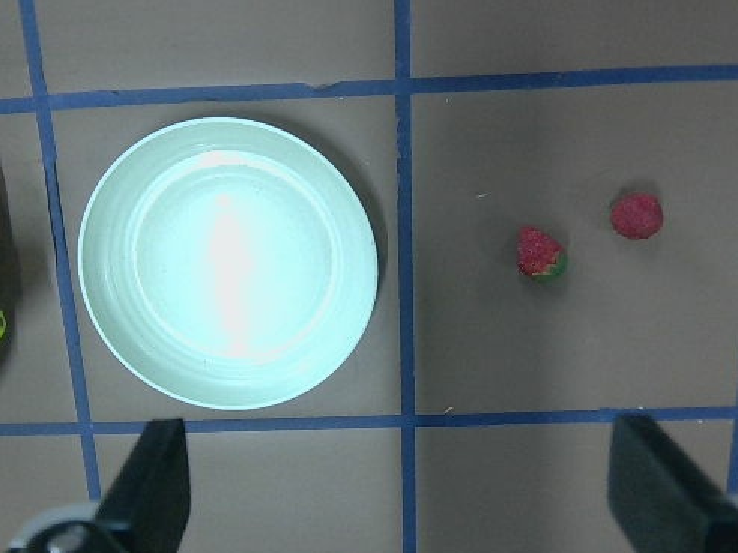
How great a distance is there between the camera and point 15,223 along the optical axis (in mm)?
475

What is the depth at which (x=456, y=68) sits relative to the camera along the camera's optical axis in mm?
448

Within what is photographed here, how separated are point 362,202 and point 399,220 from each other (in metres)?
0.027

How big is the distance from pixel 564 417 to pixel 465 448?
0.075 meters

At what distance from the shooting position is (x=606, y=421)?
0.515 m

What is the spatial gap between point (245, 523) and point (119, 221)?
0.815 ft

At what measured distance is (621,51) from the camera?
0.446 m

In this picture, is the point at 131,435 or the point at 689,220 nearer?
the point at 689,220

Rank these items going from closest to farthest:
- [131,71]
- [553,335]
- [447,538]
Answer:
1. [131,71]
2. [553,335]
3. [447,538]

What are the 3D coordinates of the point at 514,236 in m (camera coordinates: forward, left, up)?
(0.478, -0.098, 0.027)

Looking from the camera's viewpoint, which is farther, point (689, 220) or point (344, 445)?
point (344, 445)

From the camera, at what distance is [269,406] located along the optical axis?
20.14 inches

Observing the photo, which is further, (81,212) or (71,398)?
(71,398)

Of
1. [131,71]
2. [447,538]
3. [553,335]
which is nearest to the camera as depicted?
[131,71]

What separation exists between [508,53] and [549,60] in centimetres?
2.6

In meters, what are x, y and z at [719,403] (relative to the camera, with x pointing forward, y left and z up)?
(0.511, -0.250, -0.091)

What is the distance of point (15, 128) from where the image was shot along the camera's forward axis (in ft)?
1.501

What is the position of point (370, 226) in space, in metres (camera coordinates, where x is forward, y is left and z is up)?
(0.476, -0.001, 0.034)

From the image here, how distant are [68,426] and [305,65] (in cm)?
31.3

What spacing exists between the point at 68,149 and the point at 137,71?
0.233 feet

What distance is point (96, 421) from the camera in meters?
0.514

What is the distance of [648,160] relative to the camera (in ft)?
1.524

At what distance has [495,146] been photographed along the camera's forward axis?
18.19 inches
